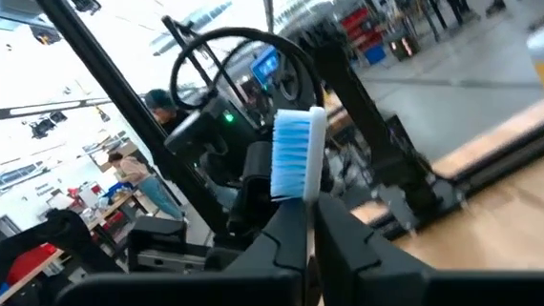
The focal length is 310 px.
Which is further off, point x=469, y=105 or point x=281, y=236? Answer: Between point x=469, y=105 and point x=281, y=236, the more distant from the lens is point x=469, y=105.
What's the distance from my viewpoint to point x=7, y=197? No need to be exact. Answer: Along the camera's viewing axis, point x=7, y=197 is 4.5 metres out.
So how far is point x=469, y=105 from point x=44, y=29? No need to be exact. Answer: The real-world distance between point x=469, y=105 and point x=44, y=29 is approximately 4.2 metres.
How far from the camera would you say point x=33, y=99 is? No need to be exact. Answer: From the lens, point x=33, y=99 is about 3.6 metres away.
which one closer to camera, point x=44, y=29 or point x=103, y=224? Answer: Out of point x=44, y=29 and point x=103, y=224, closest to the camera is point x=44, y=29.
